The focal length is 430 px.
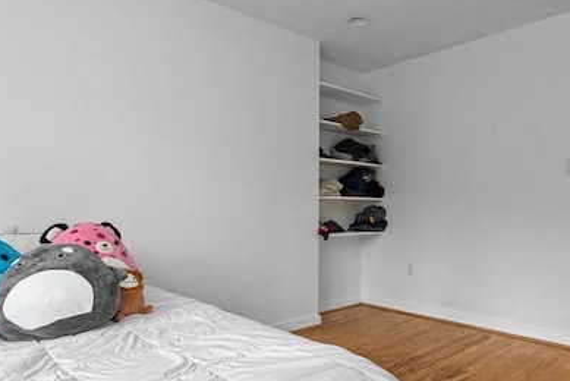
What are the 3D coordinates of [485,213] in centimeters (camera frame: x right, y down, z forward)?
(156, 18, 319)

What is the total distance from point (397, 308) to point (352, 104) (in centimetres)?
196

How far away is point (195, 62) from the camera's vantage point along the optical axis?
9.22 ft

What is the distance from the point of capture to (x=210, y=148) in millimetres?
2852

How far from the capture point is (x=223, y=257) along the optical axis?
2.88 m

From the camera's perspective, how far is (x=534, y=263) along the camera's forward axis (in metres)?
2.88

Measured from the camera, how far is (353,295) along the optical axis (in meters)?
4.09

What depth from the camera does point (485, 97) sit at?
10.6 ft

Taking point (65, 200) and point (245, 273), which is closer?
point (65, 200)

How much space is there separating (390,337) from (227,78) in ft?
6.96

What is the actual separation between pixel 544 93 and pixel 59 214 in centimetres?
308

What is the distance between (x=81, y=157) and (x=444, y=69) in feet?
9.10

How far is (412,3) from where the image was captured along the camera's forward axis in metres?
2.78

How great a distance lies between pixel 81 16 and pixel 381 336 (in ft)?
8.82

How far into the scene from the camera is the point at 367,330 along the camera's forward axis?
3.19 m

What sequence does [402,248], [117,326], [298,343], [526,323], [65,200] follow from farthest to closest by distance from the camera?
[402,248] → [526,323] → [65,200] → [117,326] → [298,343]

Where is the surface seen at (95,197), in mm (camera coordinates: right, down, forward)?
(-976, 42, 2406)

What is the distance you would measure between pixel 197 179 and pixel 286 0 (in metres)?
1.27

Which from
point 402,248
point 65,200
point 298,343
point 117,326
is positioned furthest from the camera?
point 402,248

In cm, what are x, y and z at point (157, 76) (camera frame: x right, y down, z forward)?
(-72, -65, 265)

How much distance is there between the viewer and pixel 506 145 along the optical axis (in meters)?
3.08

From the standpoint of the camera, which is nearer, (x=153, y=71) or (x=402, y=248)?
(x=153, y=71)

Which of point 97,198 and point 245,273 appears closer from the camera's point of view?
point 97,198
